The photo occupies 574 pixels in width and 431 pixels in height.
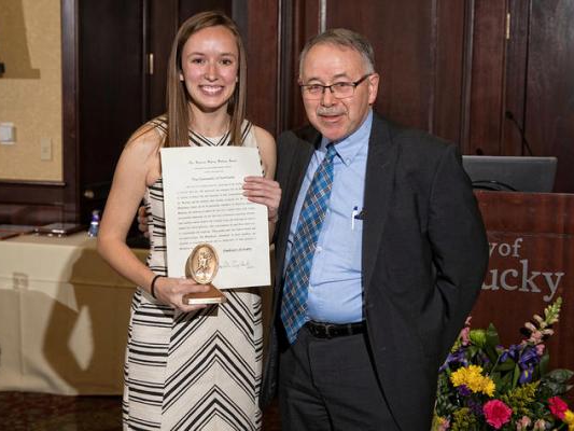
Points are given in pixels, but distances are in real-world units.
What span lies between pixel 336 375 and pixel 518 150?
261 cm

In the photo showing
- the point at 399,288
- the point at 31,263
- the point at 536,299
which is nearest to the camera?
the point at 399,288

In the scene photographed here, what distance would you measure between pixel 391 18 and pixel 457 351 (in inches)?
77.7

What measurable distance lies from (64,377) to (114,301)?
0.49 m

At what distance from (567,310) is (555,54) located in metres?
1.78

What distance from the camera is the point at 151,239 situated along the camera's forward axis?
7.12 ft

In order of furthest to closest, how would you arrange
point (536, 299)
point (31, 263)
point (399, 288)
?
point (31, 263) → point (536, 299) → point (399, 288)

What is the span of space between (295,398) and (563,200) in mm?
1288

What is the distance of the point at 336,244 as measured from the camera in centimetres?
199

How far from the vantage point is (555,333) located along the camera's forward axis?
2913mm

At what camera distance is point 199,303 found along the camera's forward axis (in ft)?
6.21

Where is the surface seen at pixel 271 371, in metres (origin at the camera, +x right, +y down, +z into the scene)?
(-0.04, 0.40, 2.16)

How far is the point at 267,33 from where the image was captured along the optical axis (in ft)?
13.6

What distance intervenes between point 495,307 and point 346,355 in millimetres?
1114

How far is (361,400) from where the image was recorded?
6.55 ft

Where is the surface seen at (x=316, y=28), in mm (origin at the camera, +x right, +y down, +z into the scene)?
(145, -930, 4205)

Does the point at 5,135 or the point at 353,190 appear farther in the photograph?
the point at 5,135

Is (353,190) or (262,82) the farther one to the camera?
(262,82)

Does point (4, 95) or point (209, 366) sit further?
point (4, 95)

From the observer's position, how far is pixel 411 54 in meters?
4.19

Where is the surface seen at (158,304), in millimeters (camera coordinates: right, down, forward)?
(-325, 226, 2141)

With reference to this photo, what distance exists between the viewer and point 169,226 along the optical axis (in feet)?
6.60

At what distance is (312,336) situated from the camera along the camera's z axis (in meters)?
2.04
